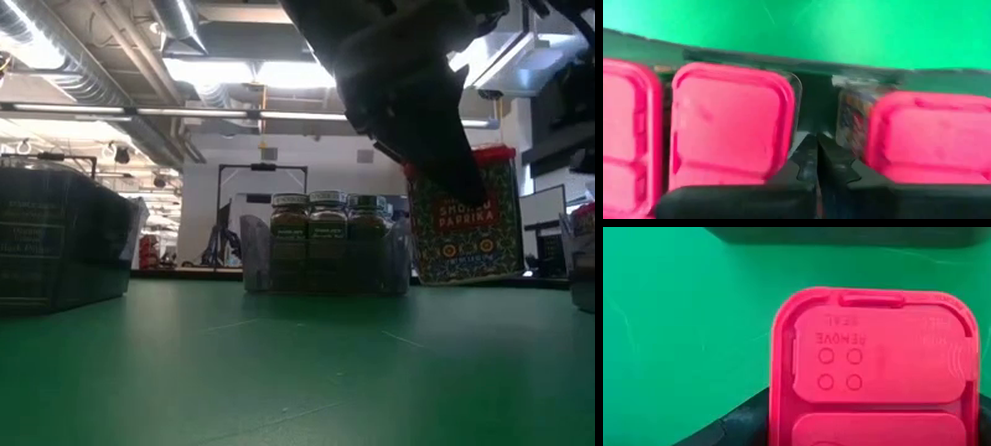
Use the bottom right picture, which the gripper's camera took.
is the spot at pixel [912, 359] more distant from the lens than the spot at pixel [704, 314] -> No
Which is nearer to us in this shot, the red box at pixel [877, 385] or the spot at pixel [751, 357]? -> The red box at pixel [877, 385]
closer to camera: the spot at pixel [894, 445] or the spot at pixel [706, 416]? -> The spot at pixel [894, 445]
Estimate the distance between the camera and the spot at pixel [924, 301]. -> Approximately 7.7 centimetres
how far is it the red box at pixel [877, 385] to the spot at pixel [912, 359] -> Approximately 0.9 centimetres
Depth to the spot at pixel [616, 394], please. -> Approximately 23.3 centimetres
